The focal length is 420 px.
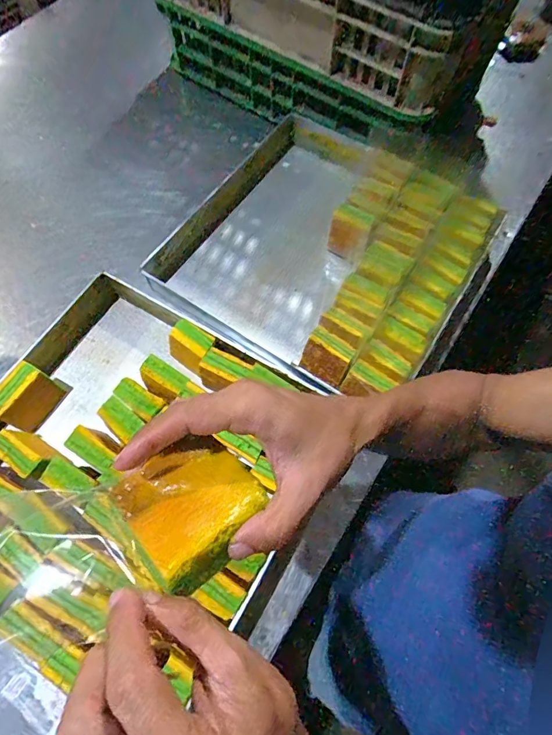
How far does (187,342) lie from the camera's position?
0.606 meters

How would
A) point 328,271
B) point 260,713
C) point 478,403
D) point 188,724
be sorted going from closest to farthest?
point 188,724, point 260,713, point 478,403, point 328,271

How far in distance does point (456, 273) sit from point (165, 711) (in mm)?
646

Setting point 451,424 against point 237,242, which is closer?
point 451,424

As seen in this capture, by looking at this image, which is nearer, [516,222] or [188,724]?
[188,724]

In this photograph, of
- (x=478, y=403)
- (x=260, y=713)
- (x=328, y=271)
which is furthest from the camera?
(x=328, y=271)

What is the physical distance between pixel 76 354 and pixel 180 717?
599mm

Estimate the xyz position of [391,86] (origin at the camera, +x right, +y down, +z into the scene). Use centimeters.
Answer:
(17.5, -42.8, 64.5)

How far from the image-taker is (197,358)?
23.63 inches

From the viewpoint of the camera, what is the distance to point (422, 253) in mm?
648

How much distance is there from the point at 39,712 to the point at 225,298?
0.599 metres

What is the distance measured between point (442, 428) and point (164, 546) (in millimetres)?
245

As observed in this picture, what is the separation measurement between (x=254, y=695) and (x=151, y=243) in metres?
0.706

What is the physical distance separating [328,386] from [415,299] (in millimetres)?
187

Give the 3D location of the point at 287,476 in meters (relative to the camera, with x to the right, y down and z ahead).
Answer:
(0.007, 0.063, 0.243)

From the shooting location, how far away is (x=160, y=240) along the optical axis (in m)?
0.745

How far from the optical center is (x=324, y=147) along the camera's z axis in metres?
0.823

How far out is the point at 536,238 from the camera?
57.2 cm

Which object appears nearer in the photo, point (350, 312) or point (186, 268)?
point (350, 312)

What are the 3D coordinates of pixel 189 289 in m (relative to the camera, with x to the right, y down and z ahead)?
(-0.144, -0.129, 0.704)

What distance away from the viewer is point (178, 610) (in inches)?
8.02

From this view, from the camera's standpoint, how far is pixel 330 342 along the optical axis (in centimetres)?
60.7

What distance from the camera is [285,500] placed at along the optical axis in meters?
0.239
